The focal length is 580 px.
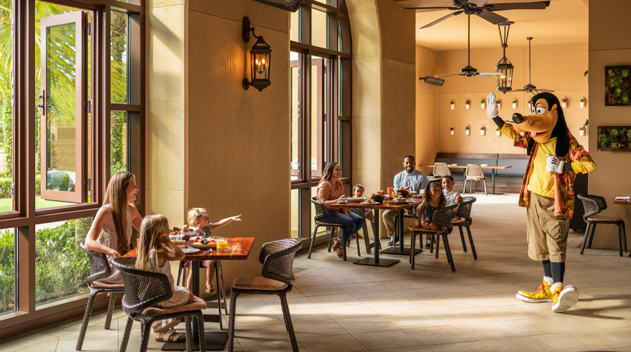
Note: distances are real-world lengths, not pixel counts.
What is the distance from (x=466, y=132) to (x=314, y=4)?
10288 mm

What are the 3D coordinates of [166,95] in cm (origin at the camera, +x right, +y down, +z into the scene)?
(-124, -67, 482)

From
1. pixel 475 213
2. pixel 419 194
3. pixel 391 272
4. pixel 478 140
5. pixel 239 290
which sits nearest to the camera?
pixel 239 290

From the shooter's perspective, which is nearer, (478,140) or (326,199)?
(326,199)

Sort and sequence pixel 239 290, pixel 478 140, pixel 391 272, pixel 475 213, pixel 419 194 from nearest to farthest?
1. pixel 239 290
2. pixel 391 272
3. pixel 419 194
4. pixel 475 213
5. pixel 478 140

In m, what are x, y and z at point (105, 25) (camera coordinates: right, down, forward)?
(-1.68, -1.20, 4.58)

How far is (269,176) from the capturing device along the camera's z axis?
583 centimetres

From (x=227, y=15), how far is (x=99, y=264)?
98.7 inches

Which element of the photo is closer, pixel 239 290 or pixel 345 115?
pixel 239 290

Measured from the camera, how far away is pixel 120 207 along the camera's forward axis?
13.0ft

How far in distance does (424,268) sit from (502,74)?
534 centimetres

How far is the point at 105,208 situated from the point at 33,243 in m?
0.71

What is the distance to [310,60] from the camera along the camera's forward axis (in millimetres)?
7375

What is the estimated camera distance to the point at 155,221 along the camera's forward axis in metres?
3.34

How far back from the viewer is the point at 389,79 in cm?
845

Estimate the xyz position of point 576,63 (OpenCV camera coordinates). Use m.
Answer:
(6.95, -2.98, 15.30)

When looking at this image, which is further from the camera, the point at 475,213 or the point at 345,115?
the point at 475,213

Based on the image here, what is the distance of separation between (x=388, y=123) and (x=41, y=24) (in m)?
5.20

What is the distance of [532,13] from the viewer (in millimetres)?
11148

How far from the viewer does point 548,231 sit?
4.93m

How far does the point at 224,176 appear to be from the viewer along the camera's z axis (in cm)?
519

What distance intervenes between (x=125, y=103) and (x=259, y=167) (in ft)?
4.71

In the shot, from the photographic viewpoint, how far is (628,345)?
12.8 feet
